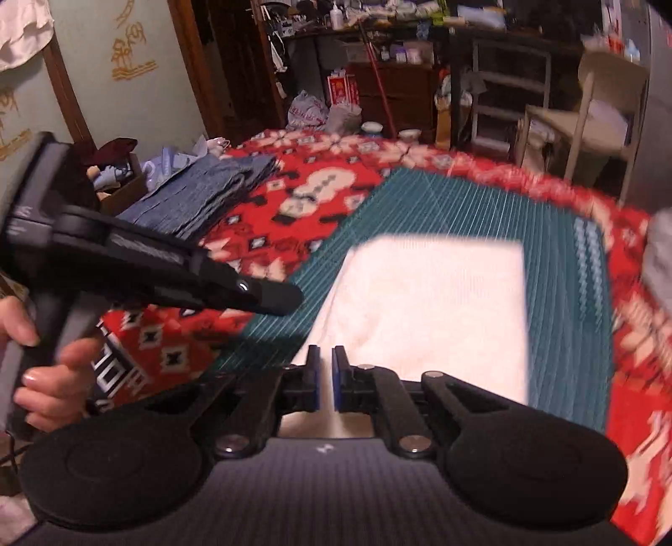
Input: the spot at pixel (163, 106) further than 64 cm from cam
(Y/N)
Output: Y
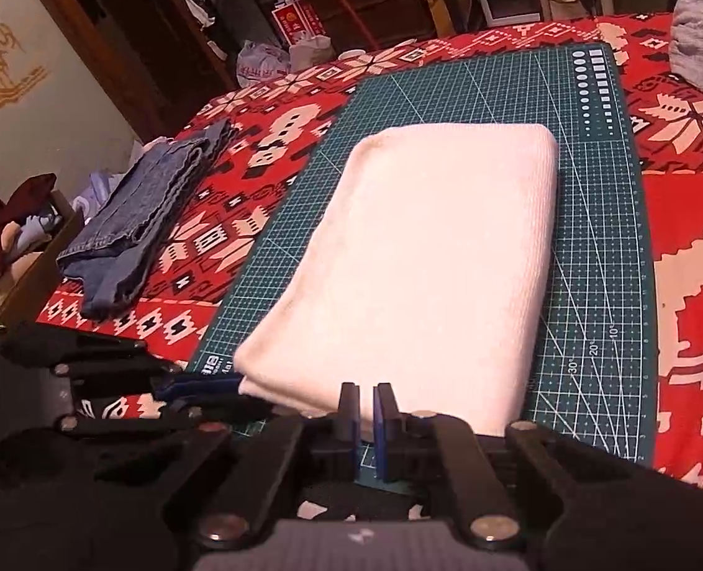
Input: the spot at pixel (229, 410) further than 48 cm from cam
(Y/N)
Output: N
